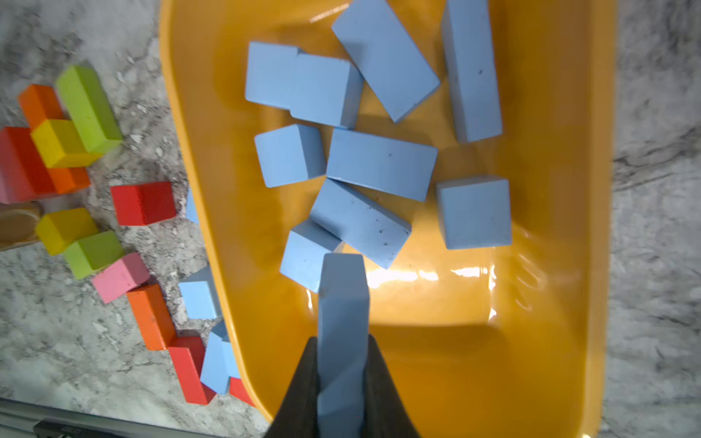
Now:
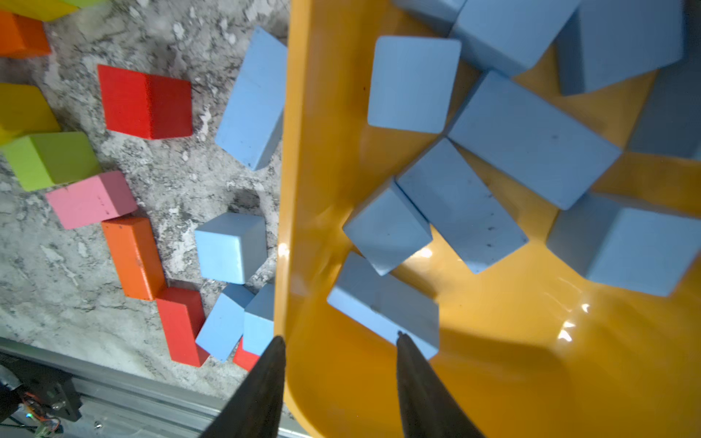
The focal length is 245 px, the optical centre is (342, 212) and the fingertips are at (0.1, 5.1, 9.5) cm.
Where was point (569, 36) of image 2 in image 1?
[374, 92]
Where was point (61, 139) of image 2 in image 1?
[97, 238]
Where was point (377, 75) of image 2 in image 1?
[258, 155]
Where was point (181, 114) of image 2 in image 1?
[167, 203]
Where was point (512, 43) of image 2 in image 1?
[322, 115]
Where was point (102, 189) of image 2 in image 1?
[124, 267]
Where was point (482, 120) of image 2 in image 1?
[341, 160]
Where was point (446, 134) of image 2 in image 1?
[326, 176]
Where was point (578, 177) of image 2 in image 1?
[417, 177]
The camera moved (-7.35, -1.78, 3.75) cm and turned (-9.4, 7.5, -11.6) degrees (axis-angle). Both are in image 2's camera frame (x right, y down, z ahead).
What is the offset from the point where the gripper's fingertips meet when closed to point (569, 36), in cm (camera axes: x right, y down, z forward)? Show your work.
In image 1: (374, 92)
Lens distortion: small
Corrected for the turn = (374, 92) rotated by (9.4, -7.5, 11.6) degrees = (373, 47)
Disparity in x = 373 - 569 = -196 px
Pixels from centre = 373 - 342 = 31 px
Depth = (focal length * move right - pixels from centre * move ahead) / disparity = (245 * (-7.35) - 31 * 3.75) / (-196) = (-1800.75 - 116.25) / (-196) = -1917 / (-196) = 9.8 cm
Right of the camera: about 9.1 cm
Down from the camera: about -6.6 cm
Offset = (right, down, depth) - fingertips = (9.1, -6.6, 9.8) - (0.1, 5.1, 9.5) = (9.0, -11.7, 0.3) cm
Would closing now pinch that exact spot? no
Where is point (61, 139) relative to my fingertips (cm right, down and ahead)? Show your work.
In image 1: (97, 238)
Lens distortion: small
Corrected for the turn = (97, 238) rotated by (9.4, -7.5, 11.6) degrees = (23, 137)
Disparity in x = 23 - 61 = -38 px
Pixels from centre = 23 - 342 = -319 px
Depth = (focal length * move right - pixels from centre * move ahead) / disparity = (245 * (-7.35) - (-319) * 3.75) / (-38) = (-1800.75 - (-1196.25)) / (-38) = -604.5 / (-38) = 15.9 cm
Right of the camera: about -18.3 cm
Down from the camera: about -4.4 cm
Offset = (right, down, depth) - fingertips = (-18.3, -4.4, 15.9) - (0.1, 5.1, 9.5) = (-18.4, -9.5, 6.4) cm
Would closing now pinch that exact spot? no
